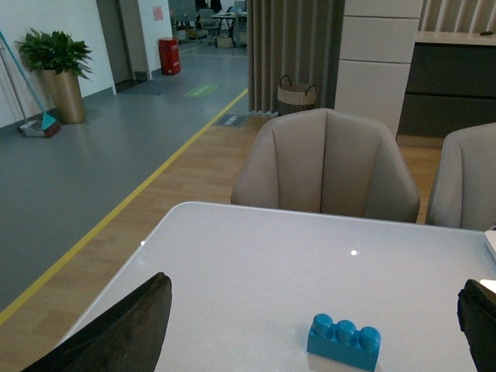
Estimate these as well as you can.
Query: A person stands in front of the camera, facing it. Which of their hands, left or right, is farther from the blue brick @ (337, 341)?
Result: Right
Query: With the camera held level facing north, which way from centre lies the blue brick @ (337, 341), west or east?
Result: East
